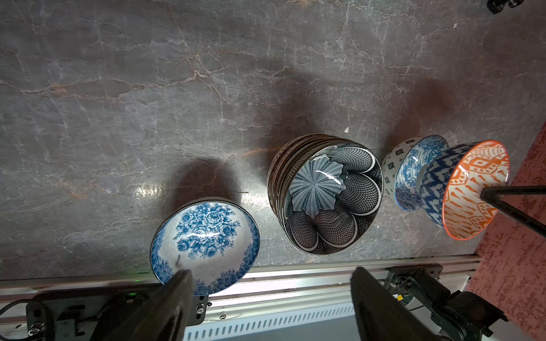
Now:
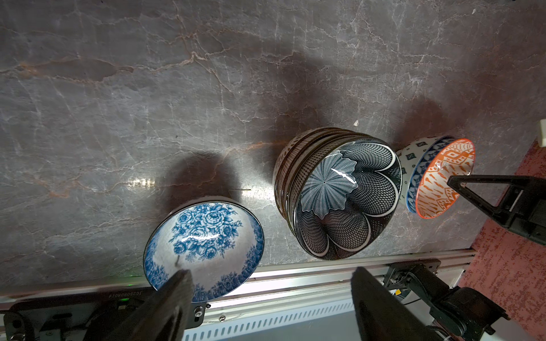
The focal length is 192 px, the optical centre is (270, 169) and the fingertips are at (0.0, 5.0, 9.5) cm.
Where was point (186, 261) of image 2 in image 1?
[188, 258]
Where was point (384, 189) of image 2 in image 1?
[368, 189]
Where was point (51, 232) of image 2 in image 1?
[70, 229]
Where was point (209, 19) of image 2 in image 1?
[209, 42]
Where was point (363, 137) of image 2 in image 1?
[344, 141]
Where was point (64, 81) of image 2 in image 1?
[87, 98]
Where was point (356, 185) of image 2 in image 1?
[344, 187]
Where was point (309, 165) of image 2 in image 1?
[295, 166]
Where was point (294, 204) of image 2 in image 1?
[283, 202]
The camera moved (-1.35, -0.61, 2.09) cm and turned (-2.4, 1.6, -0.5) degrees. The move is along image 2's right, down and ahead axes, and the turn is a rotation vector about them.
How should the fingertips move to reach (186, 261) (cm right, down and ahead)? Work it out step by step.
Same point in image 1: (188, 258)
Lens distortion: small
With the camera's turn undone = (188, 258) rotated by (2.4, -1.6, 0.5) degrees = (182, 249)
Parallax in y = 249 - 261 = -12 px
Pixels from centre = 249 - 169 = 80 px
Depth = (focal length * move down - pixels from centre * move ahead) / parallax = (192 * (-0.61) - 80 * 2.09) / (-12) = (-117.12 - 167.2) / (-12) = -284.32 / (-12) = 23.7 cm
Right of the camera ≈ -10.4 cm
Down from the camera ≈ 10.7 cm
From the fingertips = (right, down, depth) - fingertips = (-10.4, 10.7, 23.7) - (0.0, 5.0, 9.5) = (-10.4, 5.7, 14.2) cm
Is that point where the fingertips would close? no
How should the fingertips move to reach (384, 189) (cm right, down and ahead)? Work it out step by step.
Same point in image 1: (368, 189)
Lens distortion: small
With the camera's turn undone = (368, 189) rotated by (2.4, -1.6, 0.5) degrees = (361, 181)
Parallax in x = 361 - 384 = -23 px
Pixels from centre = 361 - 270 = 91 px
Depth = (focal length * move right - pixels from centre * move ahead) / parallax = (192 * (-1.35) - 91 * 2.09) / (-23) = (-259.2 - 190.19) / (-23) = -449.39 / (-23) = 19.5 cm
Right of the camera = (x - centre x) * depth / focal length = (384 - 270) * 19.5 / 192 = 11.6 cm
Down from the camera = (y - centre y) * depth / focal length = (189 - 169) * 19.5 / 192 = 2.0 cm
From the fingertips = (right, down, depth) - fingertips = (11.6, 2.0, 19.5) - (0.0, 5.0, 9.5) = (11.6, -3.0, 10.0) cm
Is that point where the fingertips would close? no
